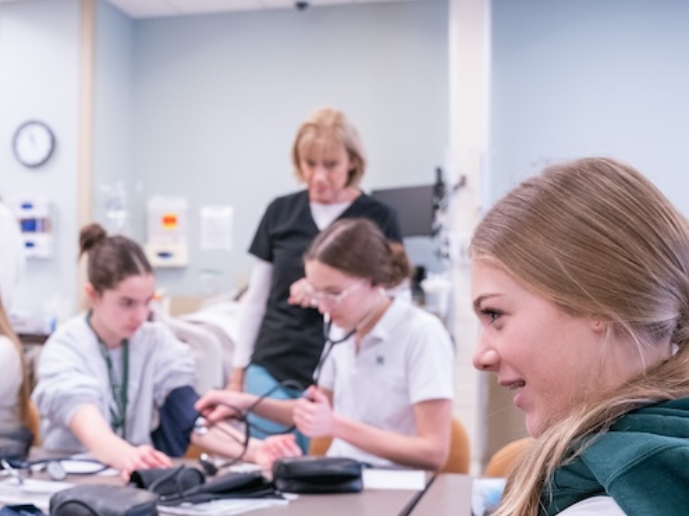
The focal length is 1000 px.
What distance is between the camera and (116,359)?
2.60 meters

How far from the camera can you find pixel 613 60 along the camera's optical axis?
235 inches

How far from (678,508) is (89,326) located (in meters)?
2.02

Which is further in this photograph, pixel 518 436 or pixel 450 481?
pixel 518 436

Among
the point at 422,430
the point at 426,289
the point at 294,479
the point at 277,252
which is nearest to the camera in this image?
the point at 294,479

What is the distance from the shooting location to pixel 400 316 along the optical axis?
97.3 inches

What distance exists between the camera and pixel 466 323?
5602 millimetres

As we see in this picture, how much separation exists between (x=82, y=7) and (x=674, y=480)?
5637 mm

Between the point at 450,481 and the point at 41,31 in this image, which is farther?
the point at 41,31

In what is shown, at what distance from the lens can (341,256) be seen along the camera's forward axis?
7.96 ft

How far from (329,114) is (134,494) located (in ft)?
6.02

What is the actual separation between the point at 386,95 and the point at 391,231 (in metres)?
3.09

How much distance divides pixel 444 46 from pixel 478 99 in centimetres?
57

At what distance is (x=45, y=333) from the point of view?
516cm

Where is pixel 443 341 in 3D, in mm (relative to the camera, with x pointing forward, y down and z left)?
(2403, 200, -233)

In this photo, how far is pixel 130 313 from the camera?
2526mm

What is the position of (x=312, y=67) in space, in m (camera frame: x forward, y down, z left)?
(6.24, -1.16, 0.21)

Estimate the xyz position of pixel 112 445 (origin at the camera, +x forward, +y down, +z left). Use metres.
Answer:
(2.16, 0.42, 0.52)

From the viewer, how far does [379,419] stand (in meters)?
2.48

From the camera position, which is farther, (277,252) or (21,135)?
(21,135)

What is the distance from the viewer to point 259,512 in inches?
69.3

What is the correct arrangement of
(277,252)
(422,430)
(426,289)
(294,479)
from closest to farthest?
(294,479)
(422,430)
(277,252)
(426,289)

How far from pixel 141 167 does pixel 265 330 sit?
3466 millimetres
